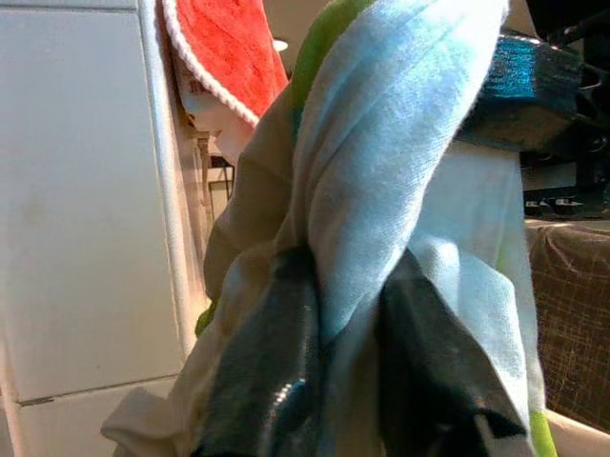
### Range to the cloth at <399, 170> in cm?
Estimated at 6.7 centimetres.

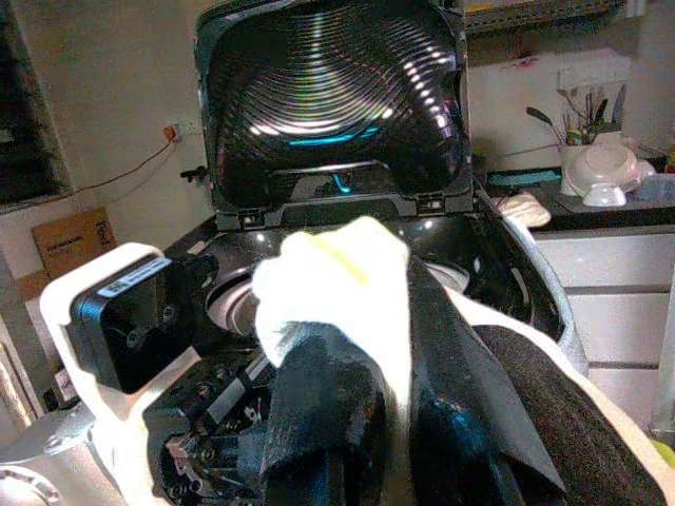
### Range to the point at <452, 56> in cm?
Estimated at 69.6 centimetres.

